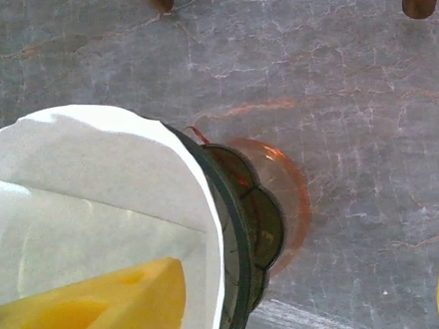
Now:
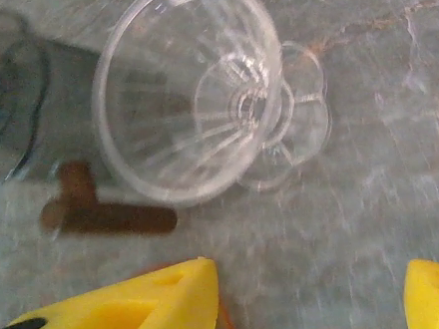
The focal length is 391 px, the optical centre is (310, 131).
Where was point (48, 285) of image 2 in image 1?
[16, 63]
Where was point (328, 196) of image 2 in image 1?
[304, 2]
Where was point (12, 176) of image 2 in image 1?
out of view
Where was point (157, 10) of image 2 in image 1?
out of view
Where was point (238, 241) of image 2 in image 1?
[222, 31]
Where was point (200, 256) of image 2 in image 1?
[184, 42]
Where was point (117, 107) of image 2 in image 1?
out of view
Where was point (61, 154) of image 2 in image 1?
out of view
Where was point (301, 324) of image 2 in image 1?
[266, 94]
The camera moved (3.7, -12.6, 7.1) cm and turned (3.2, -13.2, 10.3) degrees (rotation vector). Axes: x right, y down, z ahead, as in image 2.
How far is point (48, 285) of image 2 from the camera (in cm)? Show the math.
In image 1: (16, 63)
Lens distortion: small
With the camera's turn undone = (16, 63) rotated by (-3.2, 13.2, -10.3) degrees = (134, 132)
Shift in y = 132 - 285 = -153 px
Pixels from centre = 132 - 131 = 1 px
Depth = (focal length * move down - pixels from centre * move ahead) / shift = (391 * (-12.6) - 1 * 7.1) / (-153) = (-4926.6 - 7.1) / (-153) = -4933.7 / (-153) = 32.2 cm
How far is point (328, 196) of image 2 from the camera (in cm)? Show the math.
In image 1: (304, 2)
Lens distortion: small
With the camera's turn undone = (304, 2) rotated by (-3.2, 13.2, -10.3) degrees = (373, 19)
Shift in y = 19 - 196 = -177 px
Pixels from centre = 19 - 131 = -112 px
Depth = (focal length * move down - pixels from centre * move ahead) / shift = (391 * (-12.6) - (-112) * 7.1) / (-177) = (-4926.6 - (-795.2)) / (-177) = -4131.4 / (-177) = 23.3 cm
